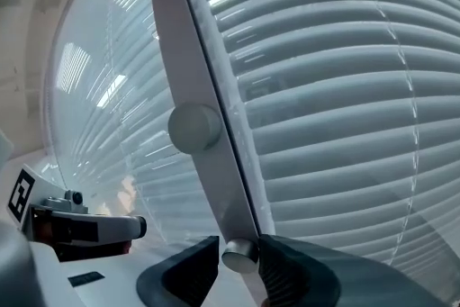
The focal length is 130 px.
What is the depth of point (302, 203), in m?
0.10
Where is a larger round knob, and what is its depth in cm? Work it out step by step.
Location: (194, 126)
Endpoints: (194, 103), (194, 154)
Apparent span = 154 - 103 = 51 px
Actual span ≈ 2.9 cm
Depth = focal length × actual span / apparent span = 130 × 2.9 / 51 = 7.4 cm
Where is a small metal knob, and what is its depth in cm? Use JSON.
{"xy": [237, 256], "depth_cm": 9.3}
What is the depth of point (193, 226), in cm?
15.9
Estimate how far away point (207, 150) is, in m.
0.09
